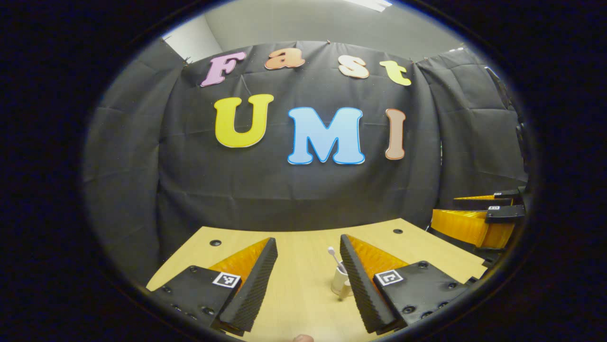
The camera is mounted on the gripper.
camera range to point 261,86	0.568 m.
range offset point 431,205 behind point 222,115	0.128 m.
point 206,142 z-depth	0.587 m.
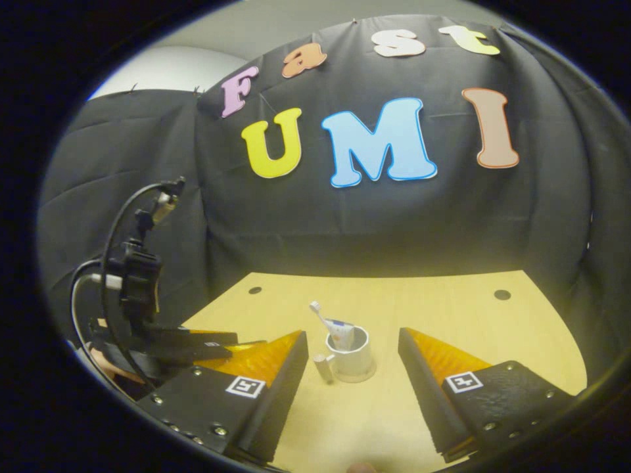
camera range to point 349,221	0.712 m.
range offset point 350,241 behind point 507,333	0.465 m.
point 459,310 z-depth	0.407 m.
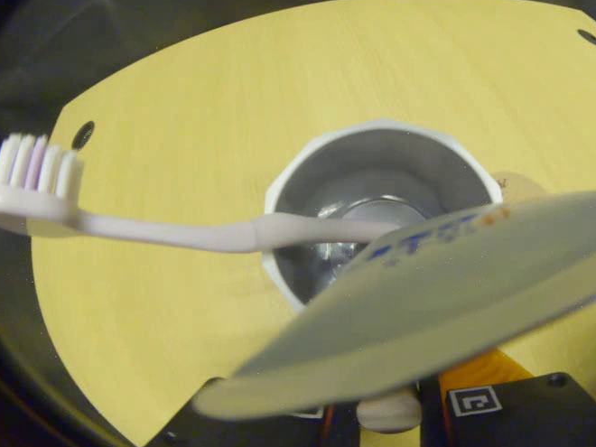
camera range to point 214,194	0.247 m.
point 506,158 z-depth	0.187 m.
